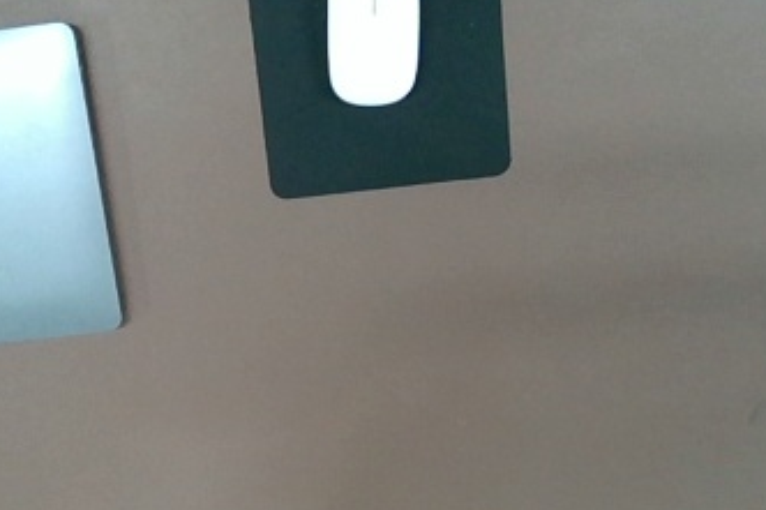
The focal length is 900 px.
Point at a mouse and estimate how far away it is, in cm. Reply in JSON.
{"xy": [370, 12], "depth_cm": 56.2}
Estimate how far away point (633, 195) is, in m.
0.61
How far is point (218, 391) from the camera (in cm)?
65.0
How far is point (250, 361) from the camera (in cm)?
64.5
